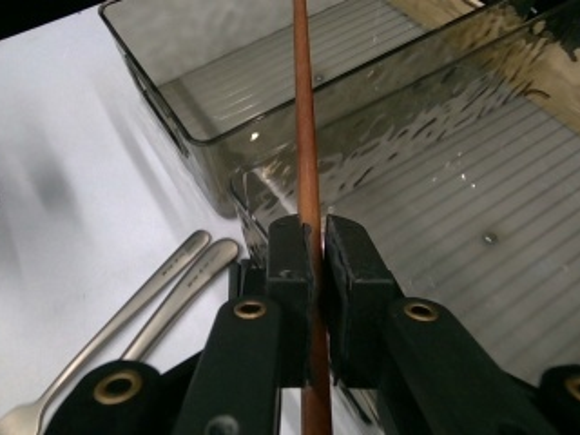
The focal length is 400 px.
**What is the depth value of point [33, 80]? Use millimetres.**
340 millimetres.

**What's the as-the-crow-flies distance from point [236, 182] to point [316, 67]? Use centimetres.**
18.8 centimetres.

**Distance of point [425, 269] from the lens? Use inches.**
9.2 inches.

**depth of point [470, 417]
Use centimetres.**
4.8 centimetres.

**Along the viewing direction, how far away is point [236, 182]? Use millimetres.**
179 millimetres.

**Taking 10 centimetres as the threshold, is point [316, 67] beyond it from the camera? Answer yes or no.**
Yes.

